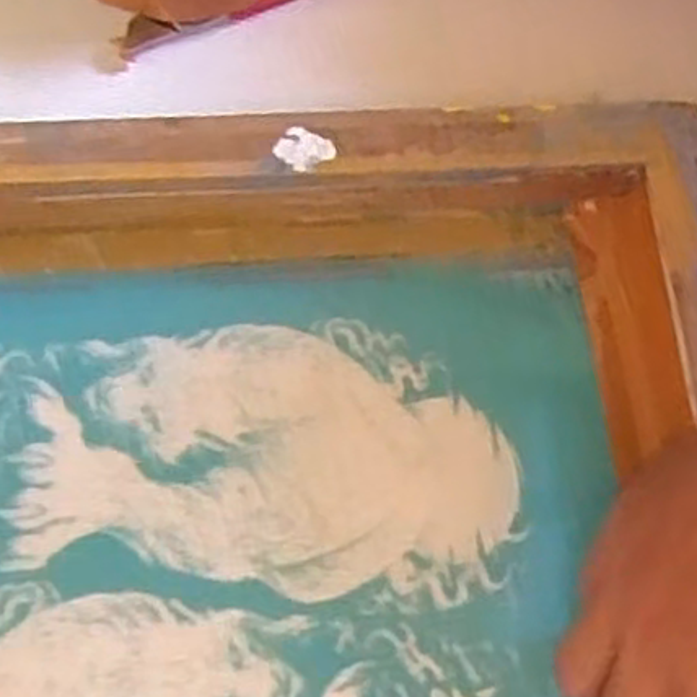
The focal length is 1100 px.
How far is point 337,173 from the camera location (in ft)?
1.42

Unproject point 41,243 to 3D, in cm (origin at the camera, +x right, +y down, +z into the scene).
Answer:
(-12.8, -4.4, 45.2)

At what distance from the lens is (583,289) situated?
1.493ft

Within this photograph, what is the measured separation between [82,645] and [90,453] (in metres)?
0.07

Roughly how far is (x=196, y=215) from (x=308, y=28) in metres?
0.11

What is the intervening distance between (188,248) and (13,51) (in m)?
0.12

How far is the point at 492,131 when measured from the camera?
436 millimetres

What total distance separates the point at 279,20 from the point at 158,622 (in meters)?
0.26

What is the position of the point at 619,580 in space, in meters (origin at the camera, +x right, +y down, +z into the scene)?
(0.083, 0.069, 0.352)

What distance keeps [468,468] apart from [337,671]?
0.287 ft

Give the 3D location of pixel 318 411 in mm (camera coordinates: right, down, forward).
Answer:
(-12, 23, 437)

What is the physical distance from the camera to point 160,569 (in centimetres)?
41.7

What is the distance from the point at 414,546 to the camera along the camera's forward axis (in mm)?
424

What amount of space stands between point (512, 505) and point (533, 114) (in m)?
0.15

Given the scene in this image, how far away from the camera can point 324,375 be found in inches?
17.34

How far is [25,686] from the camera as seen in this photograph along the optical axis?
0.40m

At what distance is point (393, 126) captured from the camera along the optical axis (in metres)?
0.44

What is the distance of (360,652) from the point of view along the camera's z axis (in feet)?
1.35
